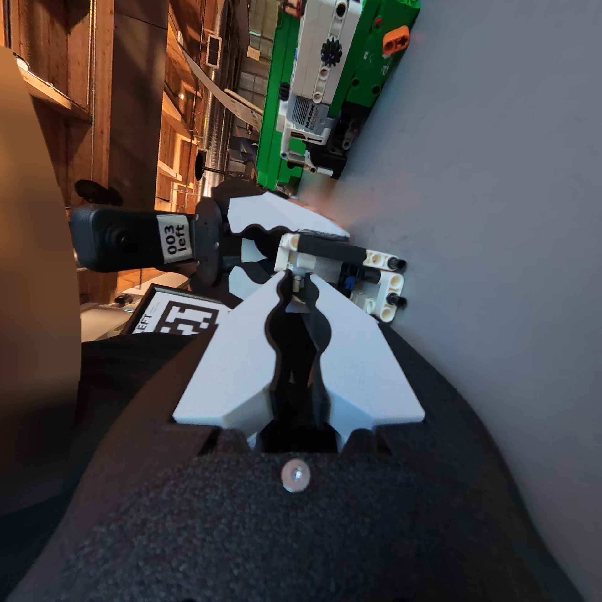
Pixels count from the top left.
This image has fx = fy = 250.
Operator: Estimate the camera's range to pixel (x=334, y=44).
Robot: 154mm.
Operator: What is the depth value of pixel (x=381, y=125)?
Robot: 176mm.
Operator: depth check: pixel (x=121, y=28) vs pixel (x=136, y=445), which is farther
Robot: Pixel (x=121, y=28).
Operator: Estimate the depth separation of pixel (x=355, y=312) relative to pixel (x=541, y=301).
Robot: 39mm.
